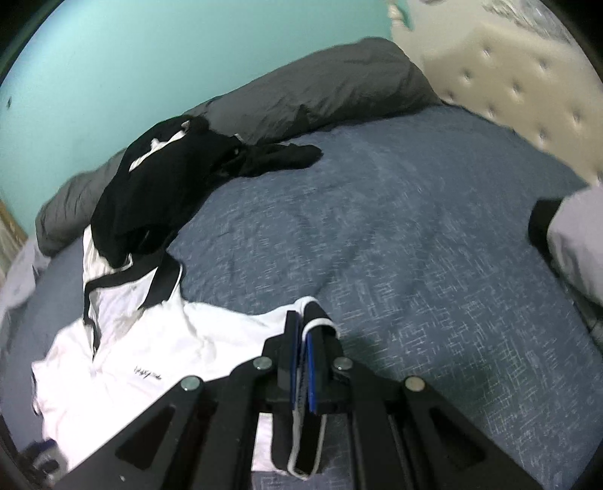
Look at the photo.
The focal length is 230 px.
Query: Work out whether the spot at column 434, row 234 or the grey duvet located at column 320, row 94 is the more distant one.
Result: grey duvet located at column 320, row 94
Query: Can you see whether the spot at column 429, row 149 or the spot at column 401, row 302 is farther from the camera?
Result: spot at column 429, row 149
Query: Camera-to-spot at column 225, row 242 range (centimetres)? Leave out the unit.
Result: 35.1
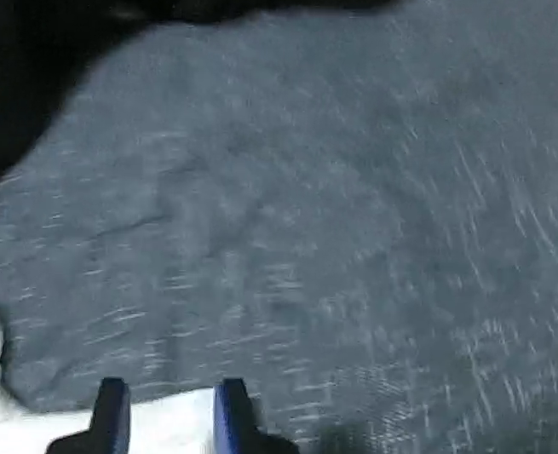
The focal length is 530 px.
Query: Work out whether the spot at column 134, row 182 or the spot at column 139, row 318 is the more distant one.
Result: spot at column 134, row 182
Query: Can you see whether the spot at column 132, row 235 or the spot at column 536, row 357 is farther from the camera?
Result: spot at column 132, row 235
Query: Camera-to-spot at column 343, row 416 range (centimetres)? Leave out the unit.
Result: 17.3
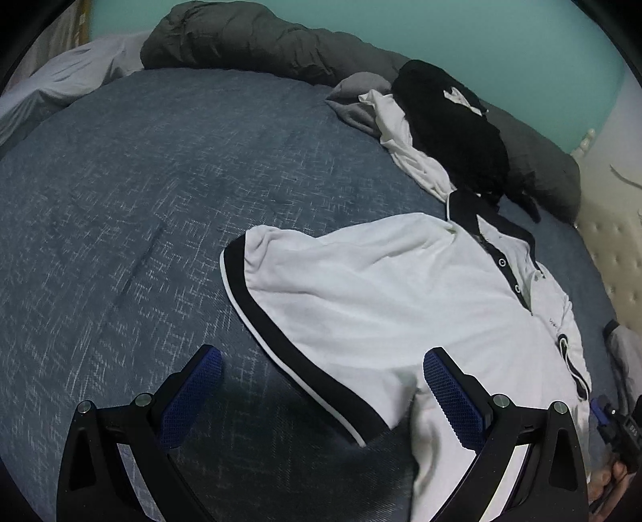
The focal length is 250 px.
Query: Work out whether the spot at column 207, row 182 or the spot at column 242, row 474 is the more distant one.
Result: spot at column 207, row 182
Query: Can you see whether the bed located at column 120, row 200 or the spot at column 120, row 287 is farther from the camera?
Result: bed located at column 120, row 200
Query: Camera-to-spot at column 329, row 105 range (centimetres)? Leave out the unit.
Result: 45.3
